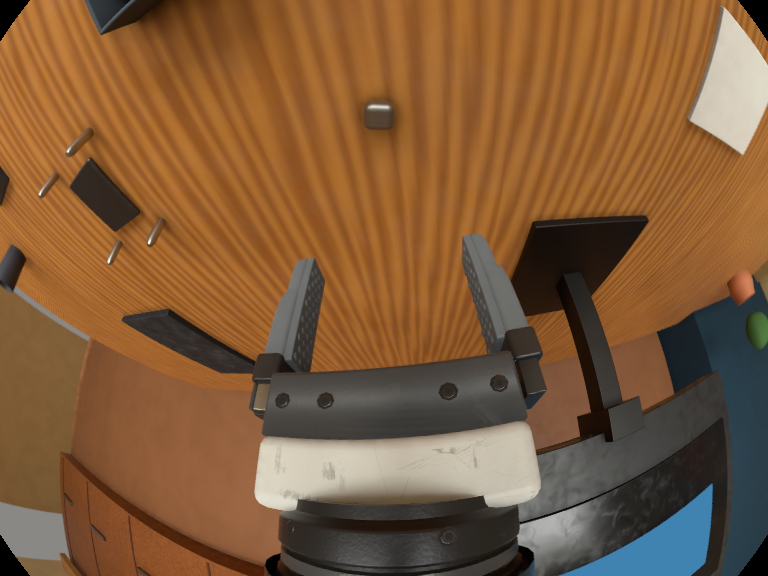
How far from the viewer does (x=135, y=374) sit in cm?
196.6

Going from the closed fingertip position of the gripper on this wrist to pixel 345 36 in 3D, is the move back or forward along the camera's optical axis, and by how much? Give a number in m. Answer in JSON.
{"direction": "forward", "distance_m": 0.038}

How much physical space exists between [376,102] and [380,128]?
0.088 feet

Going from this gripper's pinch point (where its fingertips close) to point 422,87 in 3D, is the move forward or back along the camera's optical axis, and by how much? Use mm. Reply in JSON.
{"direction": "forward", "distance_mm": 86}

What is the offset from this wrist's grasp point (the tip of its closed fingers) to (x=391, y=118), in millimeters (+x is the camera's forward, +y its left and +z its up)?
(98, -5, 147)

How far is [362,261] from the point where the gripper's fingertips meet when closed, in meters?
0.33

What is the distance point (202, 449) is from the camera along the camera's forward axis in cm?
152.9

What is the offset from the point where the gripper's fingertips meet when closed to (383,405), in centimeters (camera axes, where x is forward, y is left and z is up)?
(-6.6, 0.3, -4.3)

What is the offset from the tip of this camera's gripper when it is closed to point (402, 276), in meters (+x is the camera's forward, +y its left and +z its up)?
(0.370, -0.031, 0.007)

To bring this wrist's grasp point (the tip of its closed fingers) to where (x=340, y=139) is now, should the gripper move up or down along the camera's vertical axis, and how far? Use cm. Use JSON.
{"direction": "up", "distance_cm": 14.6}

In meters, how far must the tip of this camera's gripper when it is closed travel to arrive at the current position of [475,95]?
0.22

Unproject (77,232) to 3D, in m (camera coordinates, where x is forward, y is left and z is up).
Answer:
(0.290, 0.608, 0.110)

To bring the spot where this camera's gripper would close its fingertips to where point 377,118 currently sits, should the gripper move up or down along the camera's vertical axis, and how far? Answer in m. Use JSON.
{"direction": "up", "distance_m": 0.146}

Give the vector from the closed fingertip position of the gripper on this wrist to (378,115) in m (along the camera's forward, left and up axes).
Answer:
(0.093, 0.008, 0.148)

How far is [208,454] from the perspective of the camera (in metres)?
1.51

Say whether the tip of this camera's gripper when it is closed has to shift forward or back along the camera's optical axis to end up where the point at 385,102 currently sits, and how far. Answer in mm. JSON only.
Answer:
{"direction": "forward", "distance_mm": 89}

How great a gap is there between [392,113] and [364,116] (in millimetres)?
27

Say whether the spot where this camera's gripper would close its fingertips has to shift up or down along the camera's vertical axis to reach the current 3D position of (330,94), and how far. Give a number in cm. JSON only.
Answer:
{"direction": "up", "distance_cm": 17.4}

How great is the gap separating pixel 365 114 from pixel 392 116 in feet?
0.08

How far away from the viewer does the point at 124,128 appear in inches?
7.23
